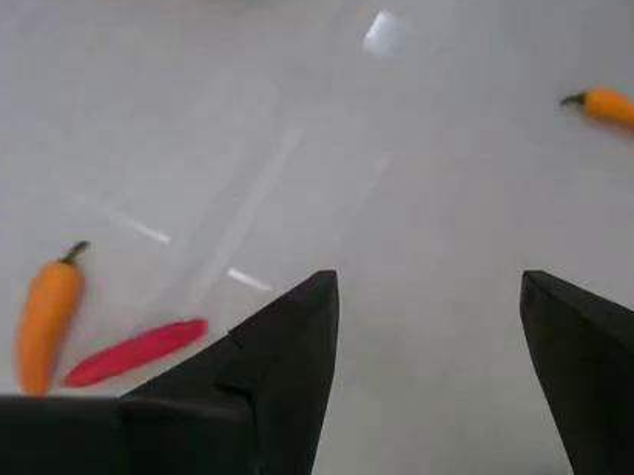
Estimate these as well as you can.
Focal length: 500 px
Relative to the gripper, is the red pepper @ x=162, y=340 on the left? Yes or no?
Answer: yes
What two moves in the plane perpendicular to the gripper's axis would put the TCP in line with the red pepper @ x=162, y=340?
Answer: left: 105 millimetres; down: 67 millimetres
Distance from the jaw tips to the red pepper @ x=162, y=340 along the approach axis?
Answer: 85 millimetres
